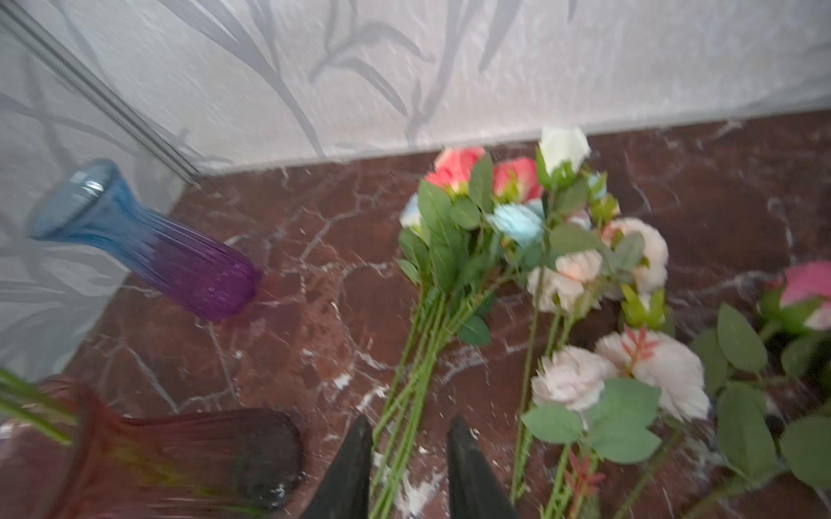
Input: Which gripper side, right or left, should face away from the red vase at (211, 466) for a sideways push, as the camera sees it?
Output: Right
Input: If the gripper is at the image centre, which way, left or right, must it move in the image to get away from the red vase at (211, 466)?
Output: Right
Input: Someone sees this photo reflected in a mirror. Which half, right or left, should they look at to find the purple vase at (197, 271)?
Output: Right
